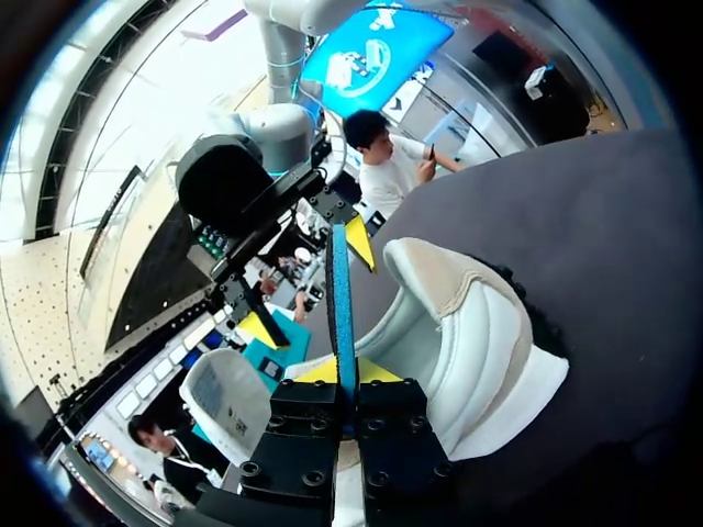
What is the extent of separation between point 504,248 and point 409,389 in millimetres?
204

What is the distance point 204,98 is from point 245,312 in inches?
227.76

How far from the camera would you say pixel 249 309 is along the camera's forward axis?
165 mm

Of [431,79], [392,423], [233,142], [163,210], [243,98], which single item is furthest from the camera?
[163,210]

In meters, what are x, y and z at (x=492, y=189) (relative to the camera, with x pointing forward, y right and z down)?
(0.308, 0.231, -0.129)

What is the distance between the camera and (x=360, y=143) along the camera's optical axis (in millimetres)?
971

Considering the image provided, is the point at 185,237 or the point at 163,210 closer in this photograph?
the point at 163,210

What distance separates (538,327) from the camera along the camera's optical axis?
0.120 metres

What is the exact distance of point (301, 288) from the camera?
2.360 metres

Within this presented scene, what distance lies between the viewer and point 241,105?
13.266 feet

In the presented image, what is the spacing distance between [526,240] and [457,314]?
179 mm

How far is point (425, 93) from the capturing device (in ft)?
9.026

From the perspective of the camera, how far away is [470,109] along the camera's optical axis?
1.773 meters

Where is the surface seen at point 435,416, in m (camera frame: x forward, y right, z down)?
(0.070, 0.032, 0.055)

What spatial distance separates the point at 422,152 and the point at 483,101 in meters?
0.830

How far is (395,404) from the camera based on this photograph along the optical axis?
0.071m

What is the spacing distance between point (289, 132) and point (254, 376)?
0.994 feet

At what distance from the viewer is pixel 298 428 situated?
0.209 ft

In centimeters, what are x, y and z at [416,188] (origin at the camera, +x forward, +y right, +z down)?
(83.8, 26.2, -31.3)

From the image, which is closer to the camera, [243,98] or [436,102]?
[436,102]

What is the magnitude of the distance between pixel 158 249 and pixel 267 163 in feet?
22.138

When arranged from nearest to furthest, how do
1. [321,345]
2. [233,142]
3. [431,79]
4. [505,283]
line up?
[505,283] → [233,142] → [321,345] → [431,79]

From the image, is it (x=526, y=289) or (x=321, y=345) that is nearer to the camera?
(x=526, y=289)
